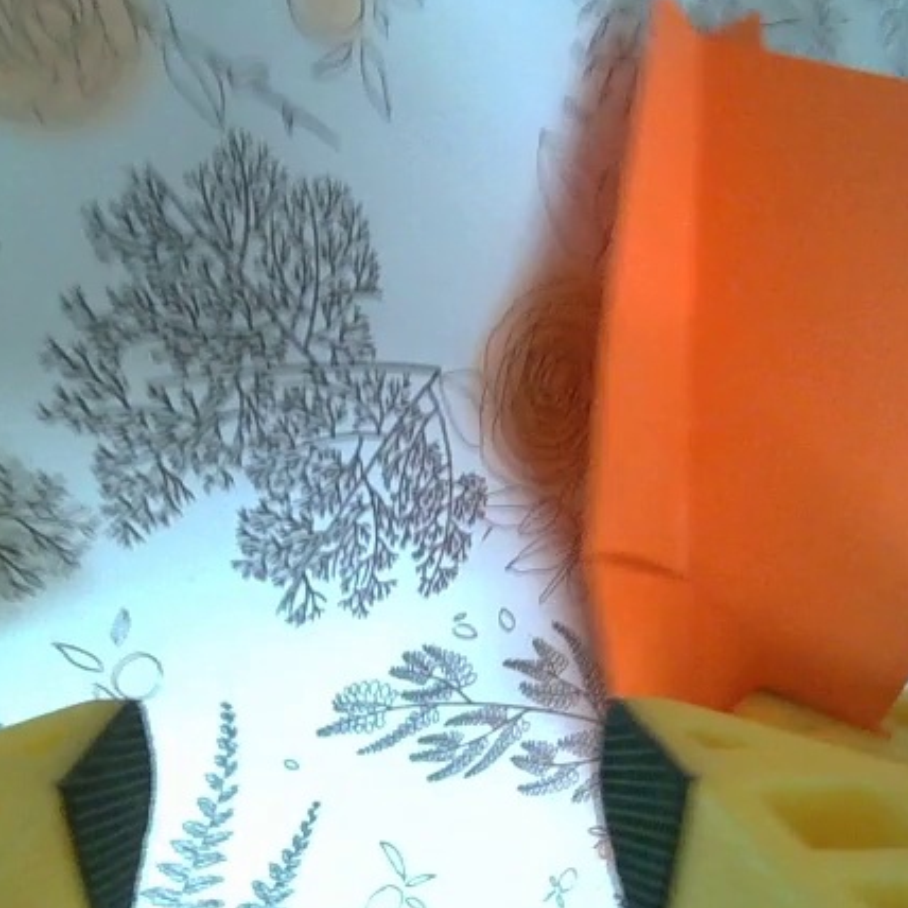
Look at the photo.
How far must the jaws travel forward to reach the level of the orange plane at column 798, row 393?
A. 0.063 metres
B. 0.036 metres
A
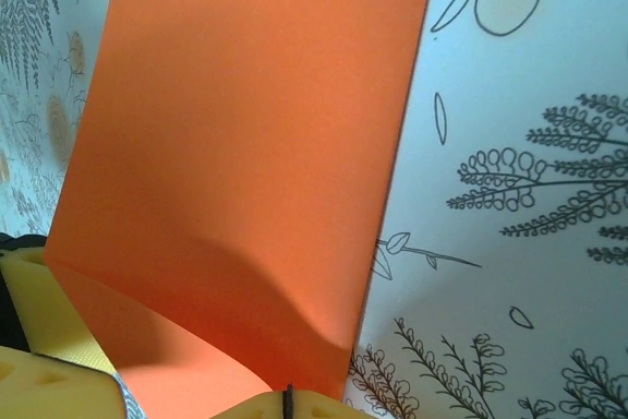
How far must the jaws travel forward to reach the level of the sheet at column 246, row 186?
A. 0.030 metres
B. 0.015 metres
A
